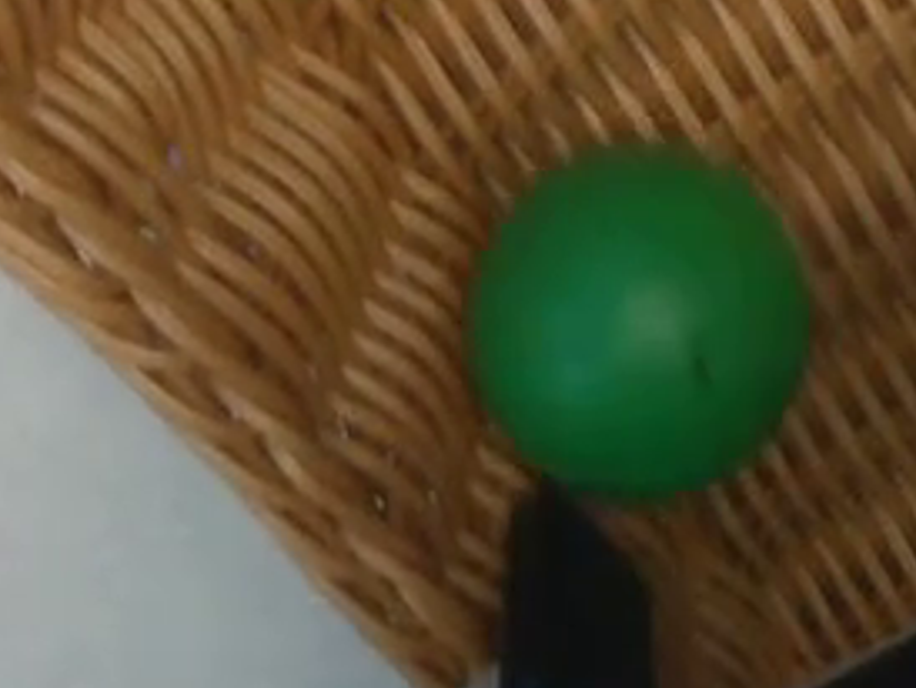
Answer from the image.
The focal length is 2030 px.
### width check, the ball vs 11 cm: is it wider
No.

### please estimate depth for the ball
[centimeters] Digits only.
25.1

